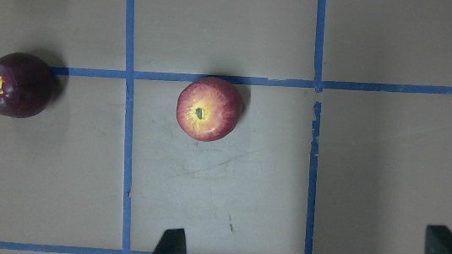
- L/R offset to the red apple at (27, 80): 30 cm left
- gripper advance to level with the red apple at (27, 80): 29 cm
